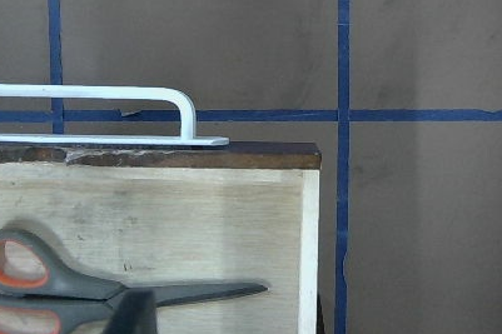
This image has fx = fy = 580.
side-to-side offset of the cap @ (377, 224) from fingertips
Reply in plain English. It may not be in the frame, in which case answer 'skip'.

skip

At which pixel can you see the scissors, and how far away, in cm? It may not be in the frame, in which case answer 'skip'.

(70, 294), 38.0 cm

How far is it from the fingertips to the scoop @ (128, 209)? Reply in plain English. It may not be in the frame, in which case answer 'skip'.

skip

